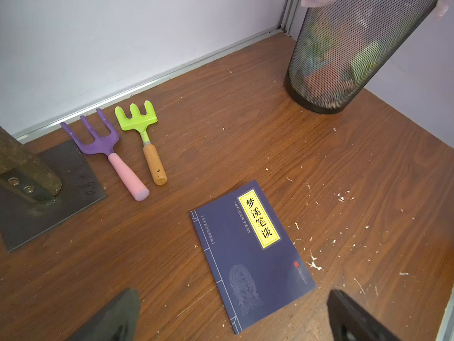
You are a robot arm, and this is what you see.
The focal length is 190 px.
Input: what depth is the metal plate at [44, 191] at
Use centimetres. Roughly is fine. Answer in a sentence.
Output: Looking through the camera, the metal plate at [44, 191] is about 29 cm away.
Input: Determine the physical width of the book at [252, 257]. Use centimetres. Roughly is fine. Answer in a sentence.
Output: The book at [252, 257] is approximately 14 cm in width.
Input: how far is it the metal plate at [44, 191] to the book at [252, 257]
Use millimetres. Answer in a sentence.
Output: The distance of the metal plate at [44, 191] from the book at [252, 257] is about 340 mm.
